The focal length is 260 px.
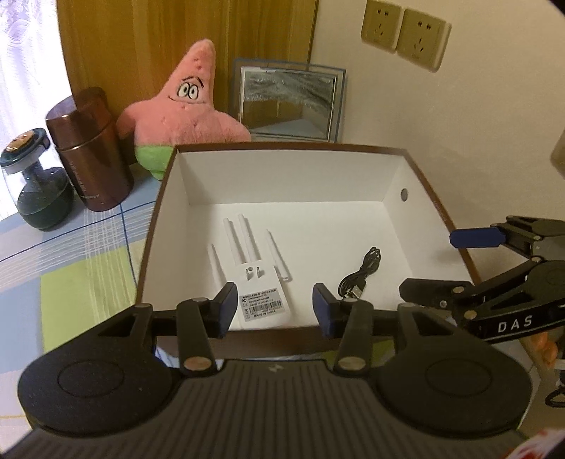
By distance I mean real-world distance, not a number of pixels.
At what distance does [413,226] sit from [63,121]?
54.0 centimetres

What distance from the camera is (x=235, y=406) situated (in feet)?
0.150

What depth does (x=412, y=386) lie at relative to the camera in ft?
0.155

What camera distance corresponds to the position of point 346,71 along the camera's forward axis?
45.6cm

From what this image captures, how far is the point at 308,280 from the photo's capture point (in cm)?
34.2

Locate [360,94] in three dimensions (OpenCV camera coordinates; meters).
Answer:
(0.168, -0.256, 0.455)

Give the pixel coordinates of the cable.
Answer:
[360, 274]

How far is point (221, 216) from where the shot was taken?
39.8 cm

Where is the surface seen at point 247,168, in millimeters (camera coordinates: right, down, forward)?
(-39, -80, 366)

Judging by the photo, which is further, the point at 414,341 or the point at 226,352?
the point at 226,352

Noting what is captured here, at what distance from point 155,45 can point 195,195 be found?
0.280 metres

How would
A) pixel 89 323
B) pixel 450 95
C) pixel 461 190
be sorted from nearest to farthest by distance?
pixel 89 323
pixel 450 95
pixel 461 190

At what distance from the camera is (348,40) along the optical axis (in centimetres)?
41.1

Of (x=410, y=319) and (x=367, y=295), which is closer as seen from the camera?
(x=410, y=319)

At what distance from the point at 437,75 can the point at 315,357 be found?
17.03 inches

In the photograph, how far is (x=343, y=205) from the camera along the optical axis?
436 millimetres

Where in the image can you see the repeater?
[261, 297]

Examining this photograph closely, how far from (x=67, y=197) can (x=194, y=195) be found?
0.244 meters

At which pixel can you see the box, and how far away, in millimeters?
[161,198], 271 millimeters

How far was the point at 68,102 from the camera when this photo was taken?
282 millimetres
